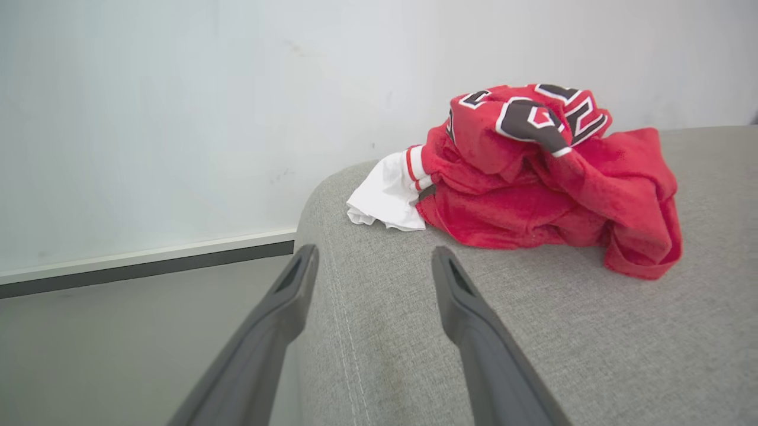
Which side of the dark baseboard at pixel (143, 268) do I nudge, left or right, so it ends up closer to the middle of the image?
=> left
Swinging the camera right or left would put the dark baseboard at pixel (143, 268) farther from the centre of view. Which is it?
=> right
